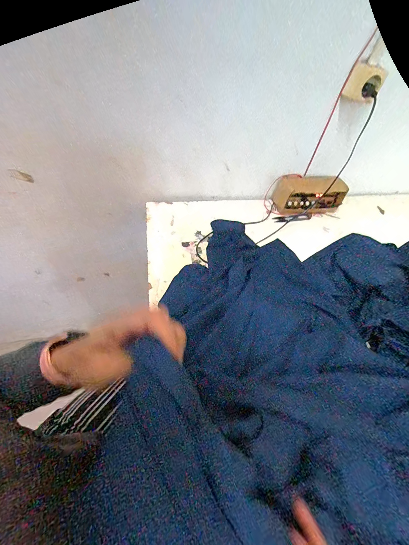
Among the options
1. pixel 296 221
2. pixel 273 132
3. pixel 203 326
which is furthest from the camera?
pixel 296 221

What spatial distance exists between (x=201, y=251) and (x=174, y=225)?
0.113 metres

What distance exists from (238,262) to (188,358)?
0.228 metres

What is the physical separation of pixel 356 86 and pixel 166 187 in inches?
18.72

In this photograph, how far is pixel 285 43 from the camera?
1.420ft

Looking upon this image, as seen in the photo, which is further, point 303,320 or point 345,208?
point 345,208

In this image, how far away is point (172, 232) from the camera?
58.7 cm

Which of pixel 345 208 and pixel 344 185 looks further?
pixel 345 208

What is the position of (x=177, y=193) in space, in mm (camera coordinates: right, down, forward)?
(-75, -223, 666)

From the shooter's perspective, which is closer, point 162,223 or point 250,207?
point 162,223

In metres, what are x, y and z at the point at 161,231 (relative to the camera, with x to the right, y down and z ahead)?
(-0.108, -0.102, 0.590)

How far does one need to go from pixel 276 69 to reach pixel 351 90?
0.602 feet

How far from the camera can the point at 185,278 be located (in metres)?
0.464

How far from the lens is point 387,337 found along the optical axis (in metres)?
0.393

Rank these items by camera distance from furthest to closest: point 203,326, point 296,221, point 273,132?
point 296,221 → point 273,132 → point 203,326

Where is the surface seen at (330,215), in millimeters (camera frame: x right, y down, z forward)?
(360, -164, 672)

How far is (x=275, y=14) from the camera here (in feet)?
1.253

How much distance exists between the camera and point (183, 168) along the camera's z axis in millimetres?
588

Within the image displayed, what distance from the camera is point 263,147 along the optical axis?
23.94 inches

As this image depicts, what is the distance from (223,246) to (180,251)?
4.09 inches

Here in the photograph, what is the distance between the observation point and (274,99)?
510 millimetres

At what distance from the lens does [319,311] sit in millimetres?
429

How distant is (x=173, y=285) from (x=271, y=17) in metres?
0.479
